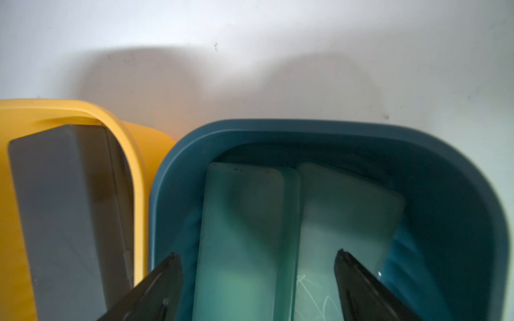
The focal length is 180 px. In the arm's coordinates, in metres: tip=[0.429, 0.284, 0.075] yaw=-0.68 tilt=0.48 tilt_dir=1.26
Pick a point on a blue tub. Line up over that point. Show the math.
Blue tub: pixel (454, 214)
Going straight down, the gripper lands at: (271, 220)
Offset right in the image ≈ 0.092 m
Offset up in the image ≈ 0.027 m
Image right, in the arm's axes = (cos(yaw), sin(yaw)) = (cos(-0.68), sin(-0.68)) = (0.778, -0.629)
Image up, in the arm's axes = (-sin(yaw), cos(yaw)) = (0.629, 0.778)
Move = offset right × image right + offset up × image up = 0.092 × (0.778, -0.629) + 0.027 × (0.629, 0.778) = (0.089, -0.037) m
Target = tip + move = (0.429, 0.284) + (0.089, -0.037) = (0.518, 0.247) m
Length of the move = √(0.089² + (-0.037)²) = 0.096 m
Lined up to begin with (within 0.02 m)? 0.096 ≥ 0.02, so no
